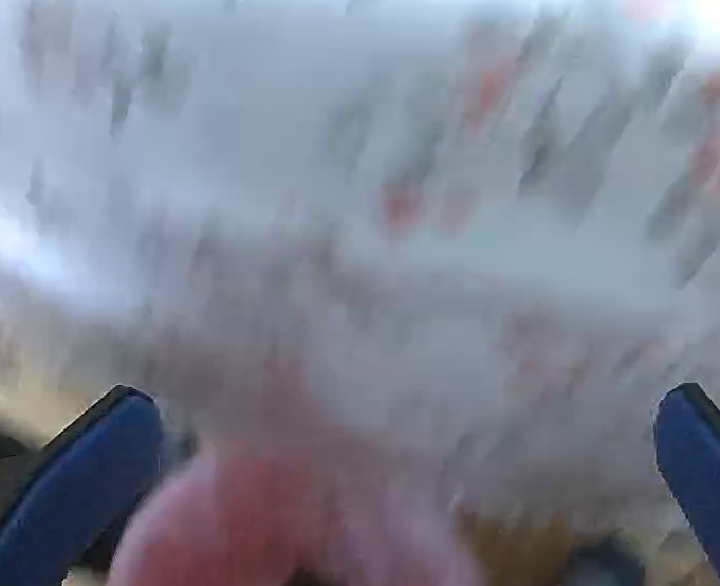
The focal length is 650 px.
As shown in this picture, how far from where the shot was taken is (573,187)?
175mm

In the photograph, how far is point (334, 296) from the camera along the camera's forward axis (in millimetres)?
271

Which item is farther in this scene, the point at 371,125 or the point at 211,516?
the point at 211,516

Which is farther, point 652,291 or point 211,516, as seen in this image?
point 211,516

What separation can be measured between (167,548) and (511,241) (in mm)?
466

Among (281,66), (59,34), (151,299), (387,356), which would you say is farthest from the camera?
(151,299)

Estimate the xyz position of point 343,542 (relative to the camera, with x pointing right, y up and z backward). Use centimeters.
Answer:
(-1.9, -24.9, -61.8)

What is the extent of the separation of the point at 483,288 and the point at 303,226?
0.227 feet

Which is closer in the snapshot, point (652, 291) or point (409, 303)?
point (652, 291)

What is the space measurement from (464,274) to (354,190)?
49mm

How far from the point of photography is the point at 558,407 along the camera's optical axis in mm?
284

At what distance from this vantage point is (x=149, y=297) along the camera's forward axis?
35.0 centimetres

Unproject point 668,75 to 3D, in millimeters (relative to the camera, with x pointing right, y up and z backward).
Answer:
(73, 50, -135)

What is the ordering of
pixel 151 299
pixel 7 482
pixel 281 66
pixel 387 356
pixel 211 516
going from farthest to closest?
pixel 211 516, pixel 151 299, pixel 387 356, pixel 281 66, pixel 7 482

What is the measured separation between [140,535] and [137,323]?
22.8cm

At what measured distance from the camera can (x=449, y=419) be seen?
0.333 m

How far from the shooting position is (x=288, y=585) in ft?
2.216

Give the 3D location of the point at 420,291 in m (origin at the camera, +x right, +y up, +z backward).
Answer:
(0.023, 0.001, -0.244)

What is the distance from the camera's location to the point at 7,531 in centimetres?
7.2

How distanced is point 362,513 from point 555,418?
1.028 feet

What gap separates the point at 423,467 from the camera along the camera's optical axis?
0.408m

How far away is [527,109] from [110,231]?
0.221 metres

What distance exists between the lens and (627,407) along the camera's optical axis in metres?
0.265
